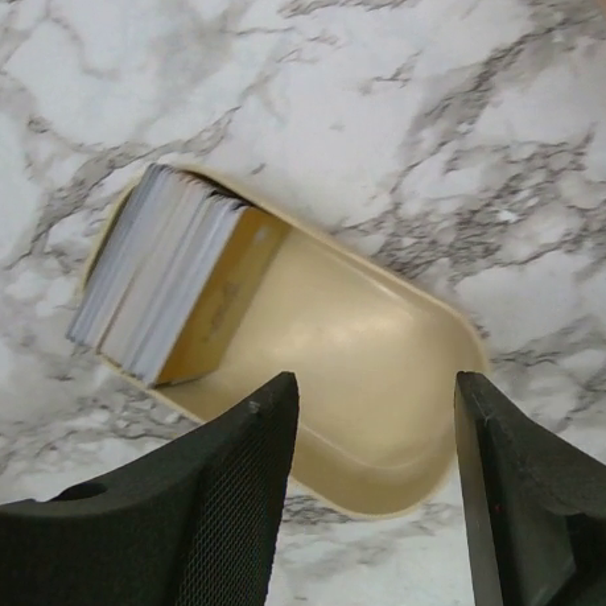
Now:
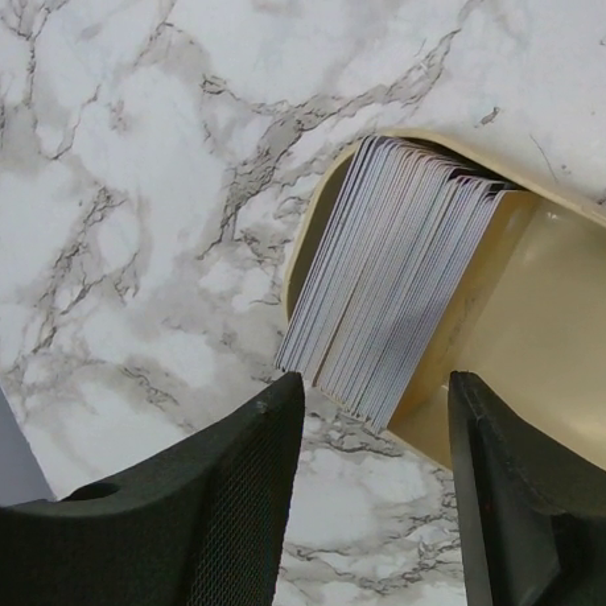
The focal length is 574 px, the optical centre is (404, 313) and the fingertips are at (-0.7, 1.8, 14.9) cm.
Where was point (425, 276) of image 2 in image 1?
[185, 270]
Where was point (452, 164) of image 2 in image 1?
[212, 188]
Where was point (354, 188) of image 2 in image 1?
[137, 203]
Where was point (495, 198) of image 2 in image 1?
[238, 212]
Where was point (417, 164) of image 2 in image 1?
[186, 186]
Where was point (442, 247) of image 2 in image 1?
[199, 248]
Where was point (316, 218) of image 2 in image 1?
[109, 230]
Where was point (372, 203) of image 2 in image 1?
[150, 215]
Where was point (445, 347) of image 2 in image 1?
[208, 329]
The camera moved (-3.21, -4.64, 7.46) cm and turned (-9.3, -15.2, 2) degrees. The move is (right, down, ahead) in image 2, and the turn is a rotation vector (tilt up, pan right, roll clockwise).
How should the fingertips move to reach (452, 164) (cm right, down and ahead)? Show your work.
In image 1: (212, 188)
Lens distortion: small
Without the rotation = (212, 188) rotated by (9.3, 15.2, -2) degrees = (360, 99)
Disparity in x = 360 - 452 = -92 px
Pixels from centre = 360 - 404 = -44 px
Depth = (focal length * move right - pixels from centre * move ahead) / disparity = (574 * (-3.21) - (-44) * 7.46) / (-92) = (-1842.54 - (-328.24)) / (-92) = -1514.3 / (-92) = 16.5 cm
Right of the camera = (x - centre x) * depth / focal length = (452 - 404) * 16.5 / 574 = 1.4 cm
Down from the camera = (y - centre y) * depth / focal length = (164 - 313) * 16.5 / 574 = -4.3 cm
From the fingertips = (right, down, depth) - fingertips = (1.4, -4.3, 16.5) - (-0.7, 1.8, 14.9) = (2.1, -6.1, 1.6) cm
If I closed now, would that point be between the fingertips? no
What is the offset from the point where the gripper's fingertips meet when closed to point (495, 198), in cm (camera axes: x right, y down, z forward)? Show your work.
In image 1: (238, 212)
Lens distortion: small
Without the rotation = (238, 212) rotated by (9.3, 15.2, -2) degrees = (386, 121)
Disparity in x = 386 - 495 = -109 px
Pixels from centre = 386 - 404 = -18 px
Depth = (focal length * move right - pixels from centre * move ahead) / disparity = (574 * (-3.21) - (-18) * 7.46) / (-109) = (-1842.54 - (-134.28)) / (-109) = -1708.26 / (-109) = 15.7 cm
Right of the camera = (x - centre x) * depth / focal length = (495 - 404) * 15.7 / 574 = 2.5 cm
Down from the camera = (y - centre y) * depth / focal length = (198 - 313) * 15.7 / 574 = -3.1 cm
From the fingertips = (right, down, depth) - fingertips = (2.5, -3.1, 15.7) - (-0.7, 1.8, 14.9) = (3.2, -4.9, 0.8) cm
If I closed now, would that point be between the fingertips? no
